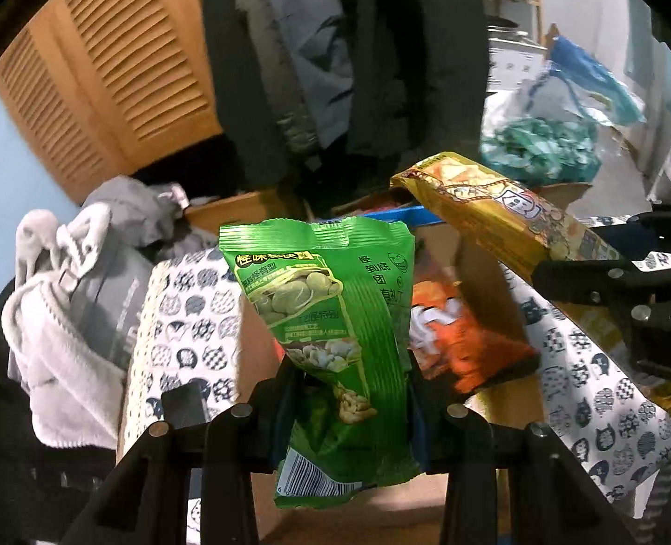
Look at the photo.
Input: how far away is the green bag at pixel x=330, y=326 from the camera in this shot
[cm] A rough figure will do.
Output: 8 centimetres
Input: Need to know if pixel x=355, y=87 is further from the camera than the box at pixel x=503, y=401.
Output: yes
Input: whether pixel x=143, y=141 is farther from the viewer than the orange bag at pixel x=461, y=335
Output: yes
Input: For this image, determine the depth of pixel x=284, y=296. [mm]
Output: 90 millimetres
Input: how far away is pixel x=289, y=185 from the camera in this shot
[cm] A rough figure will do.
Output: 81 centimetres
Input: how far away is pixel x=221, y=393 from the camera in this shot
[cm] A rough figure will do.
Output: 32 centimetres
